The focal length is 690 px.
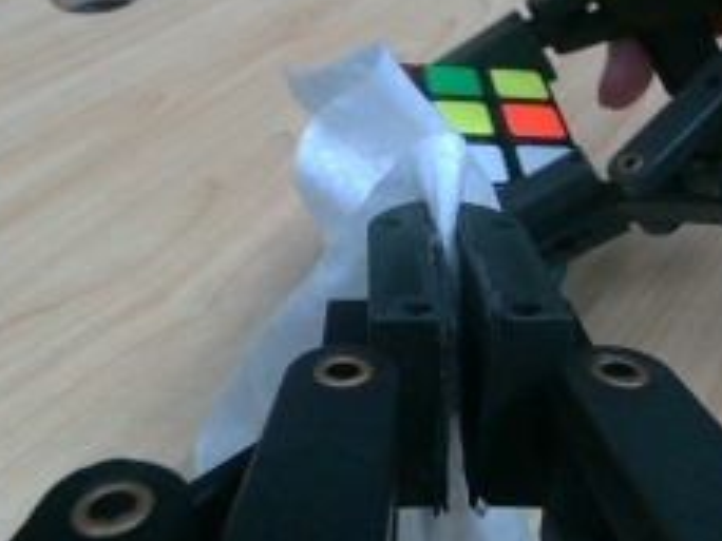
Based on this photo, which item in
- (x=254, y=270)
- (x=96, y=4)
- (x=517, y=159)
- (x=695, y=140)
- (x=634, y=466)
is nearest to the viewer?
(x=634, y=466)

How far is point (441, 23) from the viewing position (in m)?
0.368

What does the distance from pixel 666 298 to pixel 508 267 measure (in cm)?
18.7

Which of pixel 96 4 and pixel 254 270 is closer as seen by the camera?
pixel 254 270

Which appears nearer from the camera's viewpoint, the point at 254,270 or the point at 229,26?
the point at 254,270

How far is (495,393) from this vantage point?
77mm

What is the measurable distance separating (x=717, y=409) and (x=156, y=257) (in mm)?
199

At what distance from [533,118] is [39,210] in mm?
193

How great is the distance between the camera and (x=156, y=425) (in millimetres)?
211

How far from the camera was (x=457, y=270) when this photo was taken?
98 millimetres

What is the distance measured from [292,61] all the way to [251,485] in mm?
308

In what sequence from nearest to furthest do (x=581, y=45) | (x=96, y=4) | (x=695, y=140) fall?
(x=695, y=140) → (x=581, y=45) → (x=96, y=4)

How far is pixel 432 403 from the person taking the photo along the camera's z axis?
8.0 centimetres

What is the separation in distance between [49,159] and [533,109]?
20.7 centimetres

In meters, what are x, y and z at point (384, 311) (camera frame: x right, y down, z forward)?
(0.003, 0.005, 0.079)

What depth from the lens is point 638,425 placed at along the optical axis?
0.063 metres

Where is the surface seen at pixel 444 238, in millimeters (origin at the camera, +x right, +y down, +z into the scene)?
(13, -5, 102)

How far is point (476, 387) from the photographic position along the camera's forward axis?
81 millimetres

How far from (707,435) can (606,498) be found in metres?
0.011

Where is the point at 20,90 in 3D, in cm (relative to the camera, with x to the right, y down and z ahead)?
(-15.8, -8.4, 31.9)

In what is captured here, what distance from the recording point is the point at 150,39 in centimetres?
35.0

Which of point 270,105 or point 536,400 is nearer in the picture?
point 536,400

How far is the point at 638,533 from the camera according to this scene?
0.055 meters
